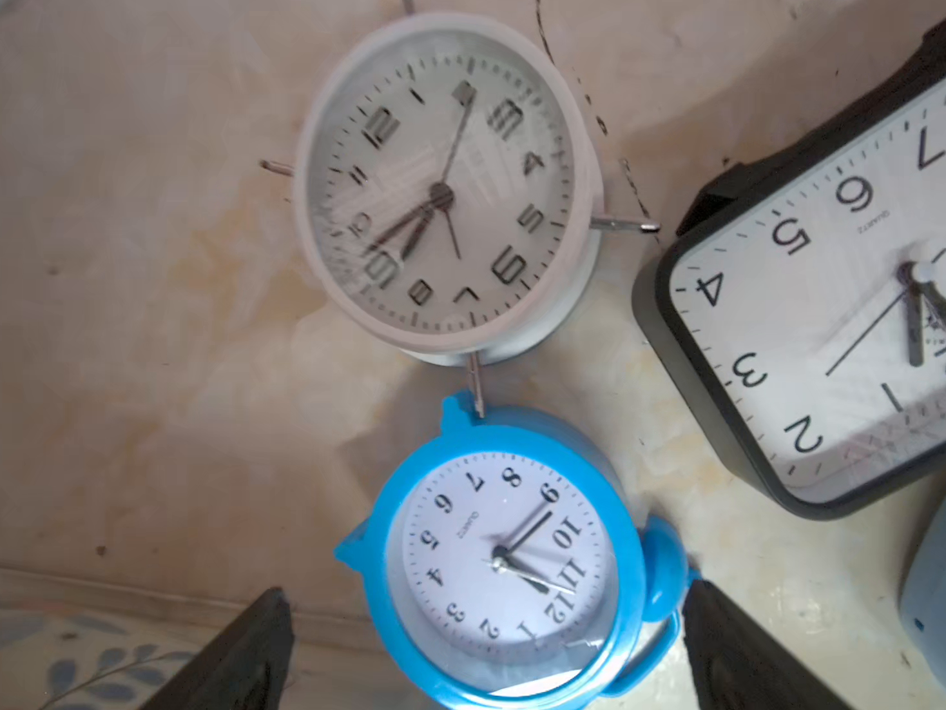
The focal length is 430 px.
> In the wrist camera's image, what's the vertical gap between the black-framed square clock at pixel (890,271) and the gripper's pointing direction?
A: up by 5 centimetres B: down by 5 centimetres
A
> How much does the wrist need to advance for the fingertips to be even with the round blue twin-bell clock at pixel (512,580)?
A: 10 centimetres B: 6 centimetres
B
> How far is the black-framed square clock at pixel (890,271) displaced sideways from the gripper fingers?
A: left by 13 centimetres B: right by 13 centimetres
B
> What's the horizontal offset of the round blue twin-bell clock at pixel (512,580) from the tool tip in this view? Roughly is fine.
Right by 1 centimetre.
> In the wrist camera image, what side-to-side and up-down translation aligns the tool tip with the white round clock at pixel (447,184)?
A: left by 1 centimetre and down by 7 centimetres B: left by 1 centimetre and up by 7 centimetres
B
> How far does the hand have to reach forward to get level with the white round clock at pixel (447,184)?
A: 10 centimetres B: 16 centimetres
A
